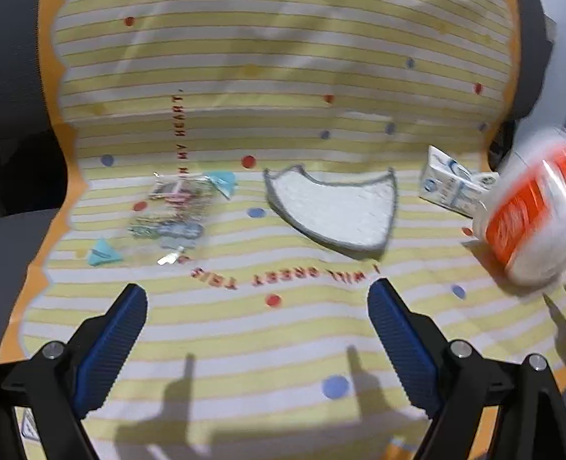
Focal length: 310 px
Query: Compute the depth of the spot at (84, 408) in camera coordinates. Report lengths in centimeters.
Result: Approximately 6cm.
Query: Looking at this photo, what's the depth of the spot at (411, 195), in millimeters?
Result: About 318mm from the camera.
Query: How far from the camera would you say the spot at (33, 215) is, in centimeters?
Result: It's 25cm away.
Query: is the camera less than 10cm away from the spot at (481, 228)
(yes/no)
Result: no
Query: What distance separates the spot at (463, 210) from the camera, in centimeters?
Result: Depth: 29cm.
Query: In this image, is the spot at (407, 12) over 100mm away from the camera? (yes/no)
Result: yes
